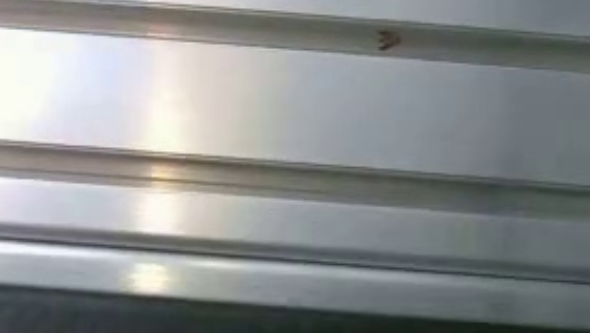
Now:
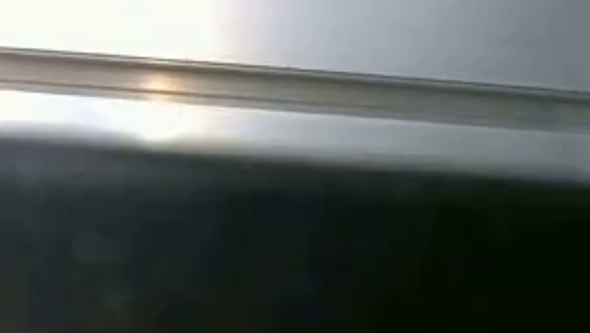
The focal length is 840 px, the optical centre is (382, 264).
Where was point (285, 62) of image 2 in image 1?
[336, 161]
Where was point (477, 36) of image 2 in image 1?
[504, 140]
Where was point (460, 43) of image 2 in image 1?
[489, 145]
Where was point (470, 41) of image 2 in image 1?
[498, 143]
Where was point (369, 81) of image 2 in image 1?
[410, 177]
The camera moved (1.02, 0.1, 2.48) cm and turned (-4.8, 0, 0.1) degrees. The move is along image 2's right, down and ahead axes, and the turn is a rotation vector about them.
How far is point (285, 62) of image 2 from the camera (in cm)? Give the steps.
In image 1: (336, 161)
Lens distortion: small
Corrected for the turn = (336, 161) rotated by (4.8, 0, -0.1) degrees = (335, 89)
Shift in x = 335 - 285 = 50 px
Pixels from centre = 335 - 382 = -47 px
Depth = (focal length * move right - pixels from centre * move ahead) / shift = (840 * 1.02 - (-47) * 2.48) / 50 = (856.8 - (-116.56)) / 50 = 973.36 / 50 = 19.5 cm
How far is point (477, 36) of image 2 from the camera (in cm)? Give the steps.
In image 1: (504, 140)
Lens distortion: small
Corrected for the turn = (504, 140) rotated by (4.8, 0, -0.1) degrees = (506, 67)
Shift in y = 67 - 36 = 31 px
Pixels from centre = 67 - 264 = -197 px
Depth = (focal length * move down - pixels from centre * move ahead) / shift = (840 * 0.1 - (-197) * 2.48) / 31 = (84 - (-488.56)) / 31 = 572.56 / 31 = 18.5 cm
